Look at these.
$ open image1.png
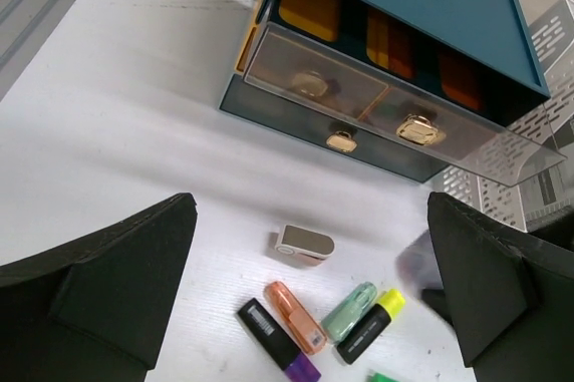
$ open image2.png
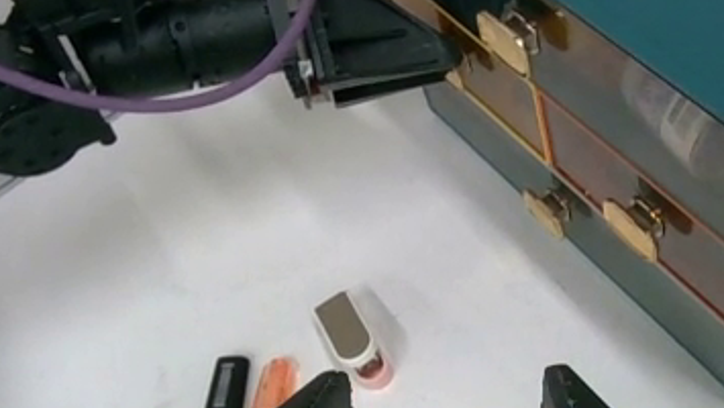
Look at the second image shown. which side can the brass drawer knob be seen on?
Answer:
right
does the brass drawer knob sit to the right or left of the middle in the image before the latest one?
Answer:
right
